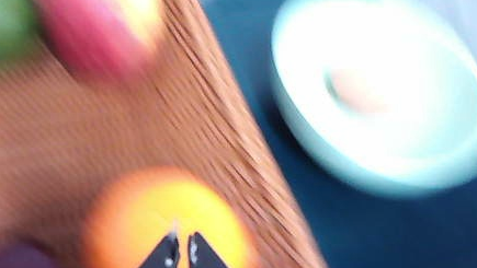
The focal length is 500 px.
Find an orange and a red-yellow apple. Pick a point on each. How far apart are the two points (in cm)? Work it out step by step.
Orange: pixel (152, 201), depth ~ 23.8 cm
Red-yellow apple: pixel (101, 4), depth ~ 28.6 cm
Offset in the image plane ~ 11.1 cm
Depth offset = 28.6 - 23.8 = 4.8 cm
Distance = sqrt(offset in the image plane**2 + depth offset**2) = sqrt(11.1**2 + 4.8**2) = 12.1 cm
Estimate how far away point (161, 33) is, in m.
0.330
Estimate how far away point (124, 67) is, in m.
0.308
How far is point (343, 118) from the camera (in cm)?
36.8
